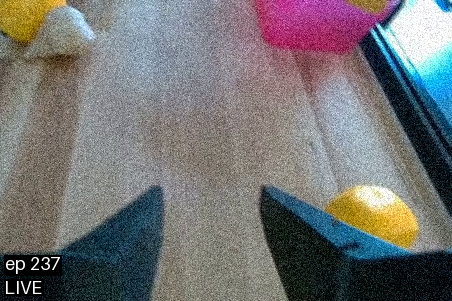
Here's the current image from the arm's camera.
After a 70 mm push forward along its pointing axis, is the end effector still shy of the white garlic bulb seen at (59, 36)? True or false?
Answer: true
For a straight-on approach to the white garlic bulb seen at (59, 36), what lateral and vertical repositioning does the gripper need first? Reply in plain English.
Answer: 131 mm to the left and 68 mm up in the gripper frame.
